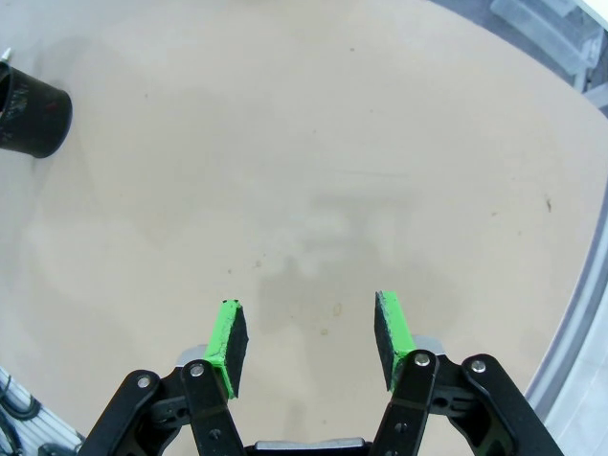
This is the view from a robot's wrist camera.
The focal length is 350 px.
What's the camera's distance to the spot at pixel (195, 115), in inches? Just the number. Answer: 11
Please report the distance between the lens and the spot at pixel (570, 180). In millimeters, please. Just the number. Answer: 255
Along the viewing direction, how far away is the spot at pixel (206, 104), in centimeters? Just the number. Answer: 28
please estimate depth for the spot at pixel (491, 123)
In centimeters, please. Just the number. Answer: 27
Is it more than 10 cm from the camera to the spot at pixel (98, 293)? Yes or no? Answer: yes
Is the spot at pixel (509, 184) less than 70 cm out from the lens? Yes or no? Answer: yes
